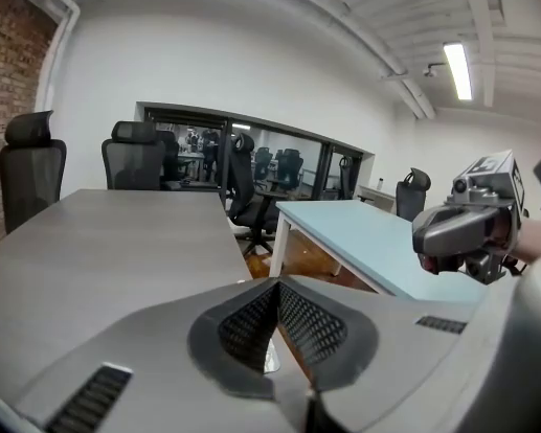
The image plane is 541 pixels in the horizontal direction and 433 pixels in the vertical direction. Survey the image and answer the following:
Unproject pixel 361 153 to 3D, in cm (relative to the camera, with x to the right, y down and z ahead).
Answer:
(176.4, -119.3, 262.9)

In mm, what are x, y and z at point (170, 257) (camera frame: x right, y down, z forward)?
(-239, 103, 341)

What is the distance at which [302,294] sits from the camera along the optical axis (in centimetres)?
8.7

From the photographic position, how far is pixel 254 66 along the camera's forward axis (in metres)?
1.19

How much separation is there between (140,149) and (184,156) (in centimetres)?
65.7

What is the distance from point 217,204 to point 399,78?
8.446 feet

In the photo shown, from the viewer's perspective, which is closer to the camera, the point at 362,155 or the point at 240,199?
the point at 240,199

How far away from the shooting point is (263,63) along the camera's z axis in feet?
3.93

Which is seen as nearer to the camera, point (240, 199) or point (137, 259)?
point (137, 259)

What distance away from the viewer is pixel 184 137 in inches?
59.46

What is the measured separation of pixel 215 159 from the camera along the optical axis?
5.771 ft

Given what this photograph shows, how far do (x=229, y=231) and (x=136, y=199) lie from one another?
0.48 m

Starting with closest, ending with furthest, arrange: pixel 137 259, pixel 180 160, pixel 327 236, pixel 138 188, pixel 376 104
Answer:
pixel 137 259
pixel 327 236
pixel 138 188
pixel 180 160
pixel 376 104

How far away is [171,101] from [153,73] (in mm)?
333

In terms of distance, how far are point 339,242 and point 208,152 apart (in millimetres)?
1732

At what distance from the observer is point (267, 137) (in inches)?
74.90

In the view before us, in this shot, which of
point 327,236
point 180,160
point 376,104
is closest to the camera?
point 327,236

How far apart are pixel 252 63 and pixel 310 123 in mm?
967

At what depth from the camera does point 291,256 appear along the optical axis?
165.0 cm

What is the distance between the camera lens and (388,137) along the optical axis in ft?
8.06

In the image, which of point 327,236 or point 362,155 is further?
point 362,155

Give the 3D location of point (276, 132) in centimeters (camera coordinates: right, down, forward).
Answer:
(8.0, -109.6, 187.2)

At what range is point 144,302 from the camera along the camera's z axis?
0.22 m
